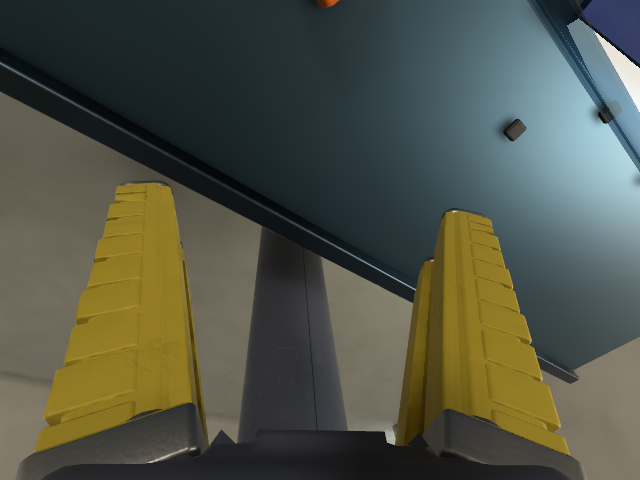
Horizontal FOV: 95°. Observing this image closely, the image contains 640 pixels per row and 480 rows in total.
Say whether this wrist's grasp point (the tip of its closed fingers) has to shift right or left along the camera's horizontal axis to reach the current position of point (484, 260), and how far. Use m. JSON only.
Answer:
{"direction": "right", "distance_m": 0.064}

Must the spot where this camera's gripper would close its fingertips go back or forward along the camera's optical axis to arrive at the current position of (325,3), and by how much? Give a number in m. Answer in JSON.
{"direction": "forward", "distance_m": 0.057}

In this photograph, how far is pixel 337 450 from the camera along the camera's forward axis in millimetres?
52

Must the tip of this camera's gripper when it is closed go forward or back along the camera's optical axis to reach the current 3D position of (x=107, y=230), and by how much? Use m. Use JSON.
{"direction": "back", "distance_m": 0.054}

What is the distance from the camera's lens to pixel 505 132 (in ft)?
0.99

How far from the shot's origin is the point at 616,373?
1.76m

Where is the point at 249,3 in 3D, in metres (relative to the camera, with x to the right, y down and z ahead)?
(-0.054, -0.183, 0.227)

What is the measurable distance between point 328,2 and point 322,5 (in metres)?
0.01

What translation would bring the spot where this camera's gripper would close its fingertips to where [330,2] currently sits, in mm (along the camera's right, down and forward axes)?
(12, -160, 56)

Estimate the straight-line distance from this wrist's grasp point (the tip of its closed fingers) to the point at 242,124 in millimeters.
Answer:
182

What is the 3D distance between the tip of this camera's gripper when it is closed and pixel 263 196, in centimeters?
19.2

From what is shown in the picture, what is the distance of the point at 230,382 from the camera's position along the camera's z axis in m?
2.09

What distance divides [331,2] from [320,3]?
0.01 metres

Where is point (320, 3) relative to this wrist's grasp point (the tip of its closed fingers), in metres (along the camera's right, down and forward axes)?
(0.005, -0.167, 0.065)

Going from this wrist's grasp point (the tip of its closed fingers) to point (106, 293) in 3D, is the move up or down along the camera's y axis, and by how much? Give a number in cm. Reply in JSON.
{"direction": "down", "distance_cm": 1.7}

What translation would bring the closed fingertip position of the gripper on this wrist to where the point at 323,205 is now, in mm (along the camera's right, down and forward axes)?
(9, -36, 192)

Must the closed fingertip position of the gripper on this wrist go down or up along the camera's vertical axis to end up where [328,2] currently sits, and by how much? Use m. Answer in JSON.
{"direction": "up", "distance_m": 0.160}

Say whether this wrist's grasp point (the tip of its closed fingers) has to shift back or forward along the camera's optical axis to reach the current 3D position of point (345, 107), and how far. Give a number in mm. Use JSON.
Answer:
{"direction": "forward", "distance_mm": 131}

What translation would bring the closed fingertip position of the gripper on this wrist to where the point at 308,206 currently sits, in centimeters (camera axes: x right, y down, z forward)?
(-0.8, -3.5, 19.1)
